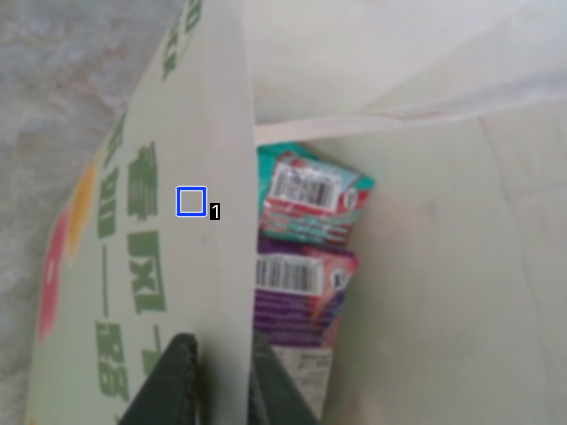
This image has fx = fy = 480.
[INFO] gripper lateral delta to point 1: Left: 0.6 centimetres.
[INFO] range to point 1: 9.9 centimetres.
